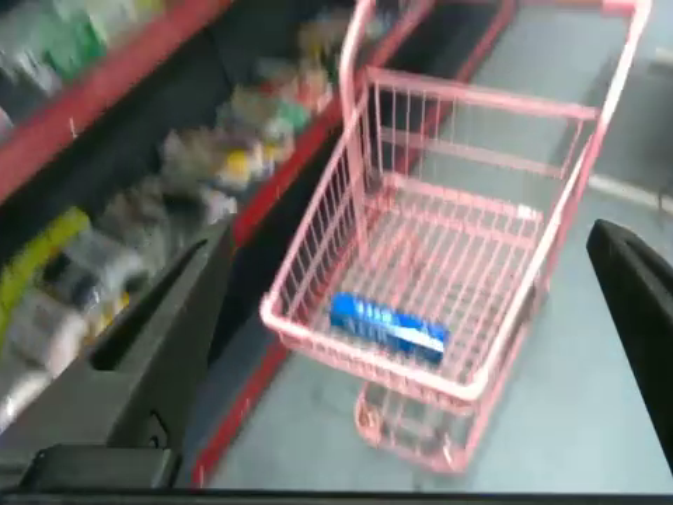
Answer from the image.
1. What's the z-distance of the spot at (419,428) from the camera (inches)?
I'd say 47.3 inches.
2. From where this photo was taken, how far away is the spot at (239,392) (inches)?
49.6 inches, roughly.
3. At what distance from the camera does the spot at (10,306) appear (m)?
I'd say 0.966 metres.
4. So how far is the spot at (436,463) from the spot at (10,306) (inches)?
Somewhere around 39.8 inches.
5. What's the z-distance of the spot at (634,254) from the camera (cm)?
Roughly 10.9 centimetres from the viewpoint.
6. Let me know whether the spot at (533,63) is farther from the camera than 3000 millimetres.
no
